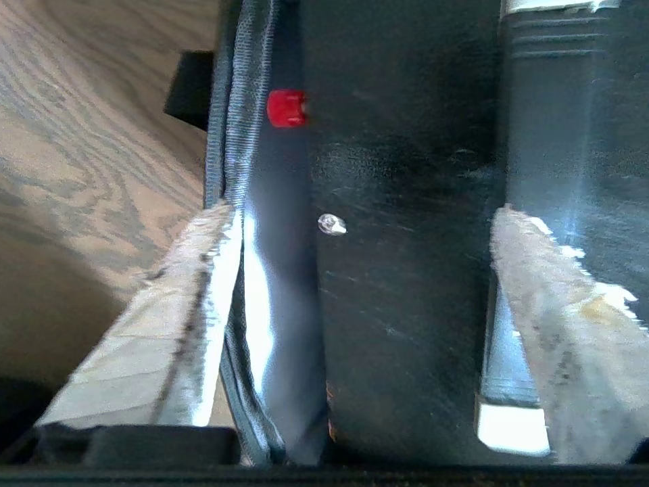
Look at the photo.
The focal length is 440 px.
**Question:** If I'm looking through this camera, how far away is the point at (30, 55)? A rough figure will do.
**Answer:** around 35 cm

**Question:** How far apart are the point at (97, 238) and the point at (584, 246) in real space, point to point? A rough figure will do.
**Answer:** around 40 cm

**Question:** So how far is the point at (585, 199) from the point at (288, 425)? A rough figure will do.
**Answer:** around 16 cm

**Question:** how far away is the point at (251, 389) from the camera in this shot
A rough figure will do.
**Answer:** around 20 cm

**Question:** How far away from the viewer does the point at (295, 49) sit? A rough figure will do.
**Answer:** around 14 cm

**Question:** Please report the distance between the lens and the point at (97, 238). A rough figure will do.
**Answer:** around 40 cm

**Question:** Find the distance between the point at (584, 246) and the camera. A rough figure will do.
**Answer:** around 13 cm

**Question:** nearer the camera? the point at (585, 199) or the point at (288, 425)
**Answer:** the point at (585, 199)

